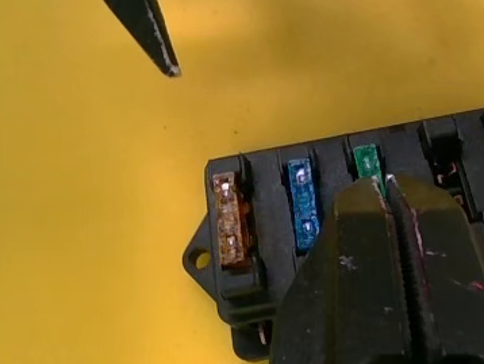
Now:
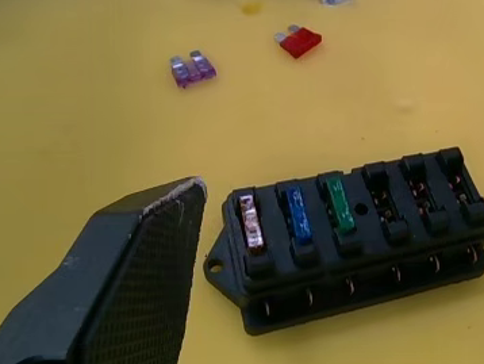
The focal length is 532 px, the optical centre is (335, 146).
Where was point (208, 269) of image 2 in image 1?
[191, 263]
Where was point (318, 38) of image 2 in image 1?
out of view
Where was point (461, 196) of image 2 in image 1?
out of view
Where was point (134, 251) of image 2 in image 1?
on the gripper
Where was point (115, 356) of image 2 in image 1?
on the gripper
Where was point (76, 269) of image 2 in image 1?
on the gripper
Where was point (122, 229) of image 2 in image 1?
on the gripper
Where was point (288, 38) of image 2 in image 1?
out of view
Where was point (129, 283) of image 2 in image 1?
on the gripper
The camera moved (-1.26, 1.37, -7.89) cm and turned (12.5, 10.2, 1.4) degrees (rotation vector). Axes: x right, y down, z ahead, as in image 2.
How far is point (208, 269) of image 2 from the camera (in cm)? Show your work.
Match in image 1: (191, 263)
Lens distortion: small
Without the rotation = (191, 263) rotated by (-12.5, -10.2, -1.4) degrees = (71, 412)
Parallax in y = 412 - 269 = 143 px
Pixels from centre = 412 - 146 = 266 px
Depth = (focal length · move down - pixels from centre · move ahead) / parallax = (532 · 1.37 - 266 · (-7.89)) / 143 = (728.84 - (-2098.74)) / 143 = 2827.58 / 143 = 19.8 cm
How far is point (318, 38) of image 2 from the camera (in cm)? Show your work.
Match in image 1: out of view, so can't triangulate
Depth ≈ 27.7 cm
